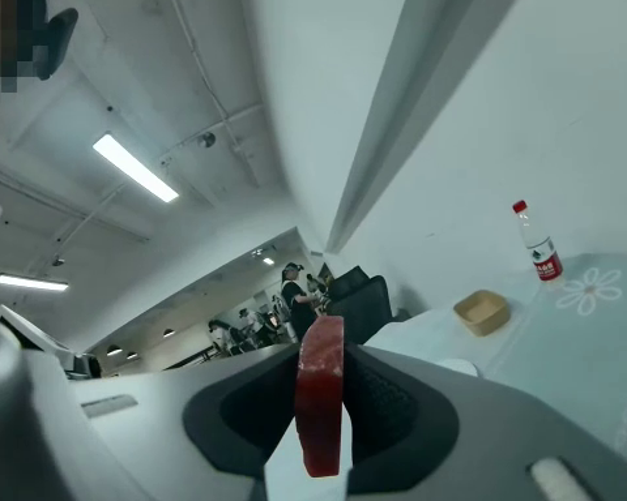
As the crow flies, point (446, 228) to the meat located at (321, 397) is 917 millimeters.
The direct distance between point (162, 343) and point (435, 256) works out to 6243 millimeters.
The distance separating point (345, 171) and point (335, 158) is roughly 118 millimeters.
Relative to the camera, point (435, 256) sits at a depth of 918 millimeters.
Looking through the camera, the meat located at (321, 397) is about 70 millimeters away.
Point (446, 228) appears at a camera distance of 761 millimeters.
In this image, the depth of point (335, 158) is roughly 1089 millimeters.
The range from the camera to point (282, 248) is 4832 millimeters.
